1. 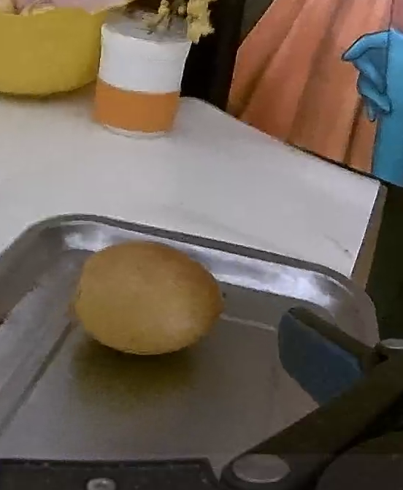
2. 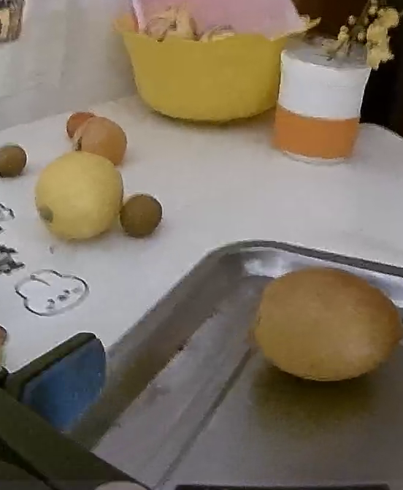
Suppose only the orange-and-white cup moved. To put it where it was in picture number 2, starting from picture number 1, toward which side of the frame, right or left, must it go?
Right
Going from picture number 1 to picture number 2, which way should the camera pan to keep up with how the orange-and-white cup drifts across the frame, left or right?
Right
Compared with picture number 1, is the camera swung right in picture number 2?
No
